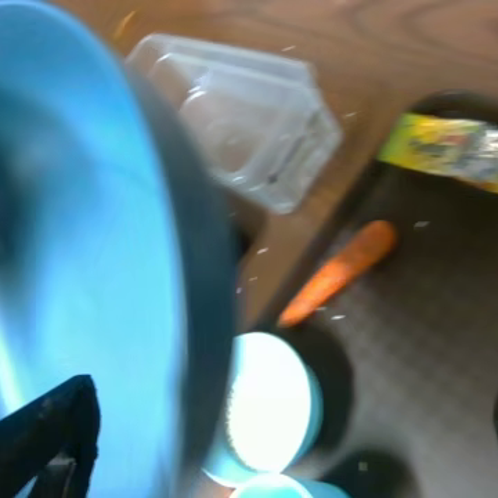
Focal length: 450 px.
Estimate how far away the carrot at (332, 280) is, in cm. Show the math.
True span ~ 13.3 cm
Opposite edges: (285, 325), (390, 225)
Span in the image = sqrt((390 - 285)**2 + (325 - 225)**2) = 145 px
Depth = focal length * true span / span in the image = 450 * 13.3 / 145 = 41.3 cm
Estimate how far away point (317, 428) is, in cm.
36.8
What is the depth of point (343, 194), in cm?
45.4
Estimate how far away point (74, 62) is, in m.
0.151
